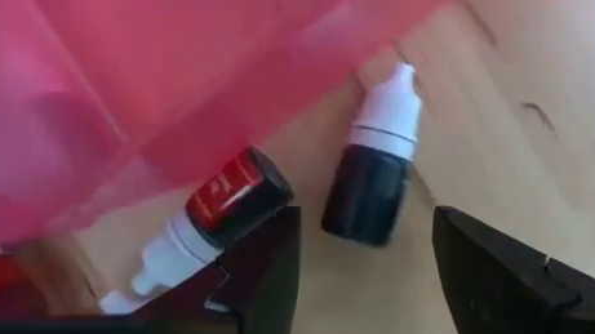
At what distance from the camera does the red-labelled bottle @ (229, 206) appear? 110 mm.
At what distance from the camera does the surface at (118, 96) appear? 134 mm.
At what distance from the camera does the white cap @ (389, 116) appear? 111 mm.
At what distance from the camera does the surface at (38, 163) appear? 132 mm.
At what distance from the camera does the surface at (93, 237) appear? 132 mm.
At what distance from the camera does the surface at (204, 292) appear? 65 mm.
How far is the surface at (244, 124) located from the white cap @ (389, 116)? 44 mm.
